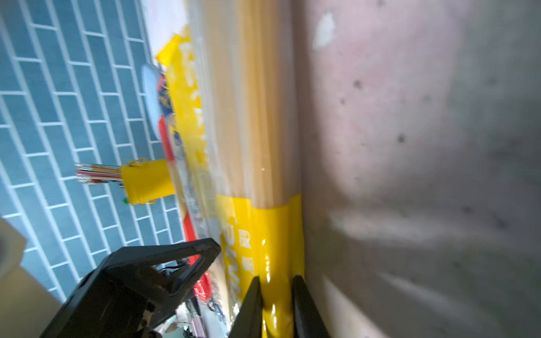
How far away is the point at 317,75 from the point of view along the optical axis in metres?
0.080

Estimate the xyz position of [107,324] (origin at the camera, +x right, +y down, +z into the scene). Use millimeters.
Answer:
(-103, 85, 117)

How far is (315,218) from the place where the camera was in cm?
10.1

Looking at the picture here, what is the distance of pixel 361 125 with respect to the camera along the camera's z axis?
0.070m

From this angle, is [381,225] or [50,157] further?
[50,157]

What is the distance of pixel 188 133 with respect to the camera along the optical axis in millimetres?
161

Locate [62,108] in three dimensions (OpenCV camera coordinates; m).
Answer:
(-0.504, -0.153, 0.454)

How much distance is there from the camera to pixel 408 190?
0.203ft

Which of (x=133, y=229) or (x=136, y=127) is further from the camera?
(x=133, y=229)

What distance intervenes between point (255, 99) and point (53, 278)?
2.583ft

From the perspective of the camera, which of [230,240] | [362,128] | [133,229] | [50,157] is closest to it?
[362,128]

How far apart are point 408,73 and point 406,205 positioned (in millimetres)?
38

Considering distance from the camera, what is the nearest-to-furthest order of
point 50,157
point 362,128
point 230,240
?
point 362,128
point 230,240
point 50,157

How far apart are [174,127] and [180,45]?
3.08 inches

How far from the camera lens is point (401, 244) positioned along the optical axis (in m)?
0.067

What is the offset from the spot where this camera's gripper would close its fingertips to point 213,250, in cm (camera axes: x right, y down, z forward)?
(-4.9, 0.6, 6.0)

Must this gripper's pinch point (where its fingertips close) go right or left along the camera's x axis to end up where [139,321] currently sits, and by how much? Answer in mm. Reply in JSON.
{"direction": "left", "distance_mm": 94}

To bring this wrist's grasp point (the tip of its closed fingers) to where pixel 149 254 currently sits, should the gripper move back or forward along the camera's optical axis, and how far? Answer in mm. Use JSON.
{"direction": "forward", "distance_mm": 39}

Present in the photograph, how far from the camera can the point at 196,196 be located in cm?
18.6

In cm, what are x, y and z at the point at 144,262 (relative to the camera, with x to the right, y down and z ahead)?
(-8.9, 5.4, 12.9)

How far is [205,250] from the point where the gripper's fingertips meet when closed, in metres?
0.079

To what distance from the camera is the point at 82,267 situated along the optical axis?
0.544 m

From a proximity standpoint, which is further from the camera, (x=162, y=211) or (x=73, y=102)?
(x=162, y=211)

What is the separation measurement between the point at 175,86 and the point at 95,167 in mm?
403

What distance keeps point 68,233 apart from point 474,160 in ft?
2.533

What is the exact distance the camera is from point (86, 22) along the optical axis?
1.471 ft

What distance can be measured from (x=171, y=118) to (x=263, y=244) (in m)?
0.177
